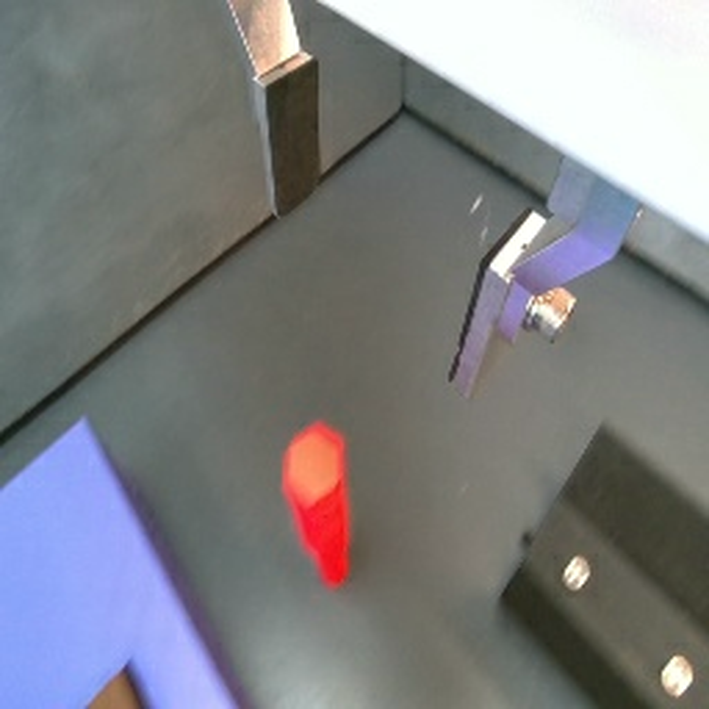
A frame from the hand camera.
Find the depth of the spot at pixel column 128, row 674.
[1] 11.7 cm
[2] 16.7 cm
2
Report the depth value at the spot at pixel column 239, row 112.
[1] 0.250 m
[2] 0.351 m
2
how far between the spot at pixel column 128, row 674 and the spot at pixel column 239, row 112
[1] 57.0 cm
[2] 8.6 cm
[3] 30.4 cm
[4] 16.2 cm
3
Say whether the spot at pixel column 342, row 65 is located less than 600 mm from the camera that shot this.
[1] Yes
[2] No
1
